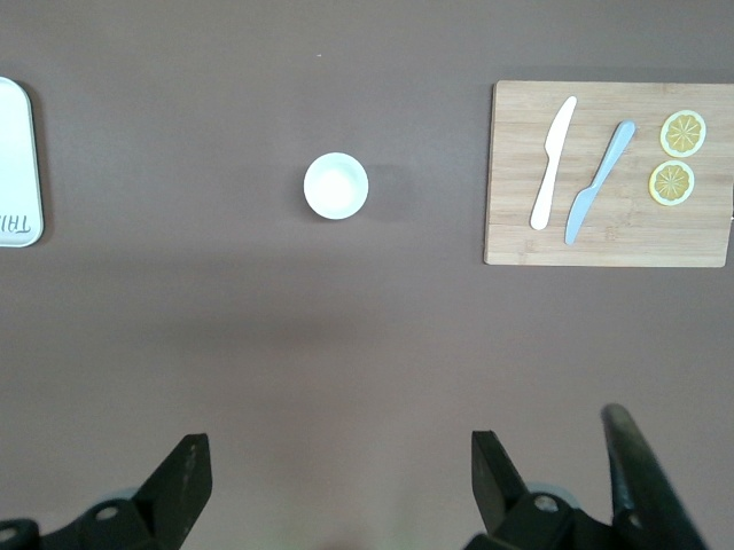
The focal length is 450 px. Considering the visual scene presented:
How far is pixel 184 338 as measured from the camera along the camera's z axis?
25.12 inches

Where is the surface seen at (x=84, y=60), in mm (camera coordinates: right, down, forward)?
(-373, -283, 574)

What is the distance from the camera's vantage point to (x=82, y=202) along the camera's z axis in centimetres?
60.6

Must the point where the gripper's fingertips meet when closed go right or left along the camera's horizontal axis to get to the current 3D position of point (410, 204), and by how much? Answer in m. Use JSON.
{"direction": "right", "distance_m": 0.065}

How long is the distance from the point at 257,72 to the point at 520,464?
67.3 cm

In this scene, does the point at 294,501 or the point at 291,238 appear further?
the point at 294,501

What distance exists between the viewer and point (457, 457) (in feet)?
2.19

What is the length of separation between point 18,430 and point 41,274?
0.813 ft

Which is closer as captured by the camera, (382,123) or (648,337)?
(382,123)

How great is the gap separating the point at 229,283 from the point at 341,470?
0.33 meters

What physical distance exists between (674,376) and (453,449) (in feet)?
1.12

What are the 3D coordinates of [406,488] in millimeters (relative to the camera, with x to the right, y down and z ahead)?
(56, 325, 677)

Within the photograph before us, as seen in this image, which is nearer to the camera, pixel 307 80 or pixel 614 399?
pixel 307 80

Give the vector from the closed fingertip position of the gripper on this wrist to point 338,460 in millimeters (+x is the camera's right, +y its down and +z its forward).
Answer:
(-36, 218, 506)

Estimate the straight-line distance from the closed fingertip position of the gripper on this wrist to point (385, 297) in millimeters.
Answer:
464

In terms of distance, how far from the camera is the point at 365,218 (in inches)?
23.94

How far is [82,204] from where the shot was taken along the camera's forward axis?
60.6 centimetres

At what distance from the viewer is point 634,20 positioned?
56.2cm

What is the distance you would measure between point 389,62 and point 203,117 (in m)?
0.26

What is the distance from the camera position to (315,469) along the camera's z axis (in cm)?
67.2

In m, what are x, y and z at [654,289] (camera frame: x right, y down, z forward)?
(0.401, 0.018, 0.621)

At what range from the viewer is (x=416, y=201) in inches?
23.75

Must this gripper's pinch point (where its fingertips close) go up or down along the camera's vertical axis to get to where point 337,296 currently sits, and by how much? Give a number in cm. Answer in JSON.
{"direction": "up", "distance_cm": 3.3}

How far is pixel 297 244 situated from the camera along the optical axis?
0.61 meters

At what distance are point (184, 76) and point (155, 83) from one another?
0.130ft

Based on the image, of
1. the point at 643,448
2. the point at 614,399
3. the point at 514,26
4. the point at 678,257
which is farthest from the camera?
the point at 614,399

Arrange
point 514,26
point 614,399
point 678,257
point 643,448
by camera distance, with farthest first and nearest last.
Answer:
point 614,399 > point 678,257 > point 514,26 > point 643,448
